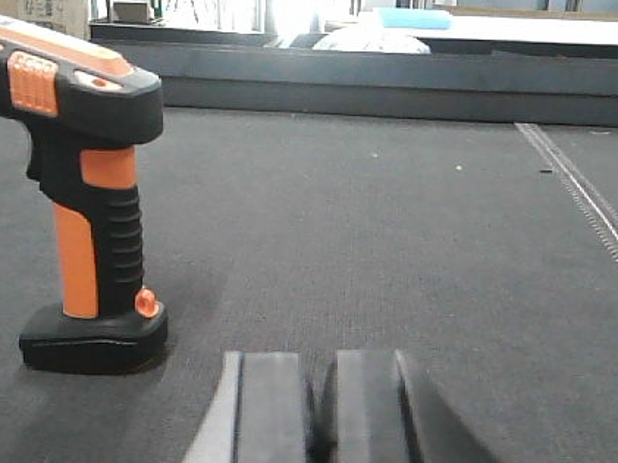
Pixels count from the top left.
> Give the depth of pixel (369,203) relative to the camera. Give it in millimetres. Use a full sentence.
Pixel (369,203) sits 649 mm from the camera.
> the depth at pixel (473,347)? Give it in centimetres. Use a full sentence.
Relative to the camera, pixel (473,347) sits at a depth of 42.7 cm.
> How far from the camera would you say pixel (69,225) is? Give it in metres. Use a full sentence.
Relative to the camera, pixel (69,225) sits at a depth of 0.371 m.
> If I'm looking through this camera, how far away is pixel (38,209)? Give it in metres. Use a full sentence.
The z-distance from the camera to pixel (38,209) is 0.615 m.
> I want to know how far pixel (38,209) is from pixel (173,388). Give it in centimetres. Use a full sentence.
distance from pixel (38,209) to pixel (173,388) is roughly 29.9 cm
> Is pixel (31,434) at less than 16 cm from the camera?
No
